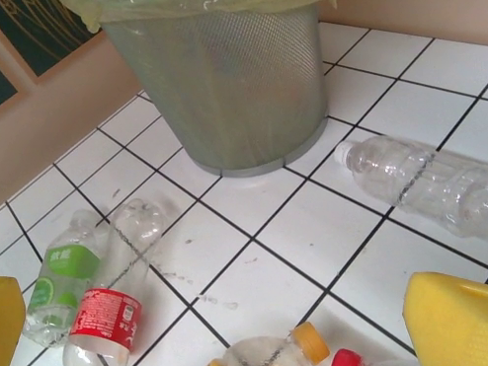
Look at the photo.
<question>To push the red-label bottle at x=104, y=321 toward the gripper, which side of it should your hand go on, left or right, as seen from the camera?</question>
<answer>left</answer>
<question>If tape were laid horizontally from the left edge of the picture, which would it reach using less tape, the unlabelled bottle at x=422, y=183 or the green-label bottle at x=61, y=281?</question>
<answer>the green-label bottle</answer>
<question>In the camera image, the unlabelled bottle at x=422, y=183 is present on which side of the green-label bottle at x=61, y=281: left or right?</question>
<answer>right</answer>
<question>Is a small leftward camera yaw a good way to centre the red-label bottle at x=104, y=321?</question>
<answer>yes</answer>
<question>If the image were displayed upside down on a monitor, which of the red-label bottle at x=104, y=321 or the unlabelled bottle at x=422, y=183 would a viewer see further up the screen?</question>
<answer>the red-label bottle</answer>
